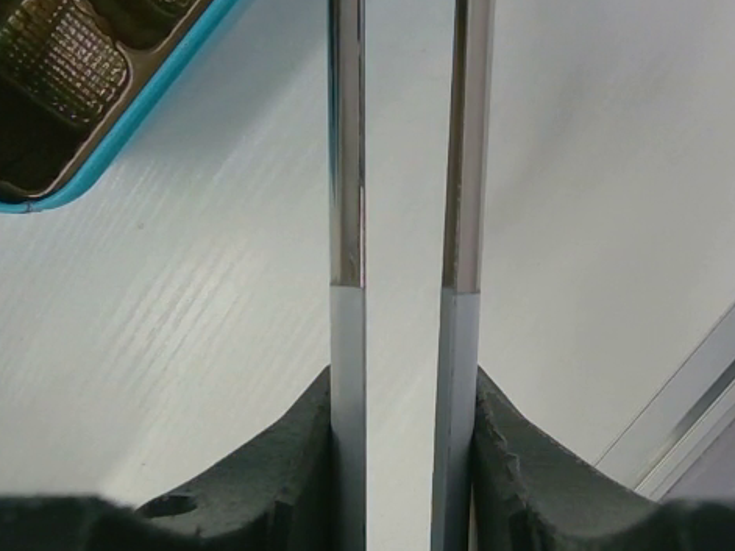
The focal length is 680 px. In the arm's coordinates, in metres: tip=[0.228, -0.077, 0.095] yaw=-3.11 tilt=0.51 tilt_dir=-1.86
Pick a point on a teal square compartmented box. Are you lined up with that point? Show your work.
Teal square compartmented box: at (35, 36)
Where the gripper would land: (363, 258)
Gap right in the image: about -0.087 m
Gap up in the image: about 0.068 m
Image right, in the arm's axes = (cos(yaw), sin(yaw)) = (cos(-3.11), sin(-3.11)) = (-1.000, -0.032)
Image up, in the arm's axes = (-sin(yaw), cos(yaw)) = (0.032, -1.000)
Move = gap right * image right + gap up * image up = -0.087 * (-1.000, -0.032) + 0.068 * (0.032, -1.000) = (0.089, -0.065) m
Target = tip + move = (0.228, -0.077) + (0.089, -0.065) = (0.317, -0.142) m
Length of the move = sqrt(0.089^2 + (-0.065)^2) = 0.110 m
Lined up (within 0.02 m)? 0.110 >= 0.02, so no
